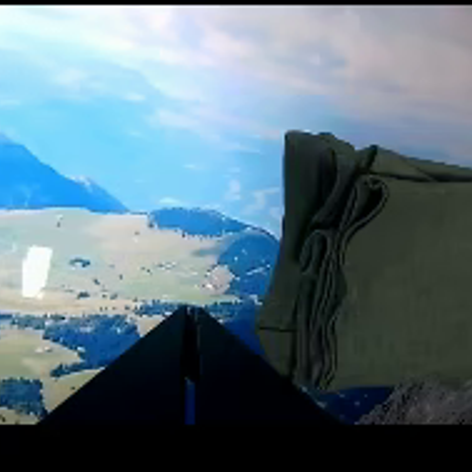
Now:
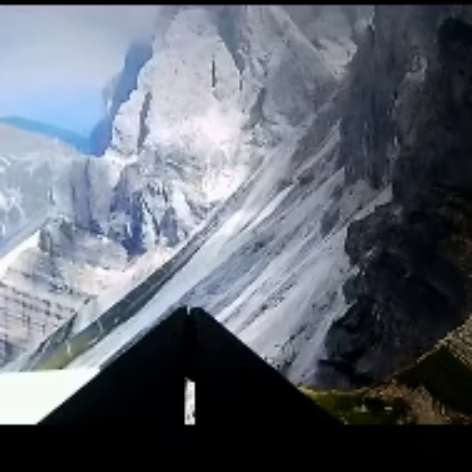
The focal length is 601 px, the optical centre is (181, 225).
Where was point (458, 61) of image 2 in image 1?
out of view
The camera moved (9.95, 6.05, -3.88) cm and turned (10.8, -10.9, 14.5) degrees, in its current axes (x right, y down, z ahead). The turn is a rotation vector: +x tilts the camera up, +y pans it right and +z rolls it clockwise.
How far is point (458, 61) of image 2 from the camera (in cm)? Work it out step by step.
Match in image 1: out of view, so can't triangulate
Depth ≈ 50.3 cm
